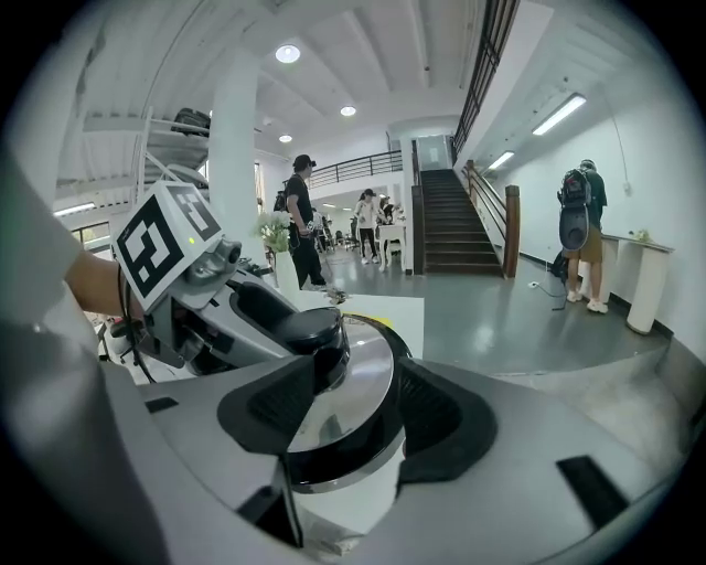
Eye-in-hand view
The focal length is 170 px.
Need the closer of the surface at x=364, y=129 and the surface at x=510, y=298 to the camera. The surface at x=510, y=298.
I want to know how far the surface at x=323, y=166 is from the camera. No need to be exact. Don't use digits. Six hundred forty-four centimetres.
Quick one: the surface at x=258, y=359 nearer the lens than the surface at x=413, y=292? Yes.
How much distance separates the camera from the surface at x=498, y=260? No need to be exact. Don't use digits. Two hundred thirteen centimetres.
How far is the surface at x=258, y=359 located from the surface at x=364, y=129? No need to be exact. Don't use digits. Eight hundred eighteen centimetres.
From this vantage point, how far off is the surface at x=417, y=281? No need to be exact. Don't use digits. Two hundred twenty-two centimetres.
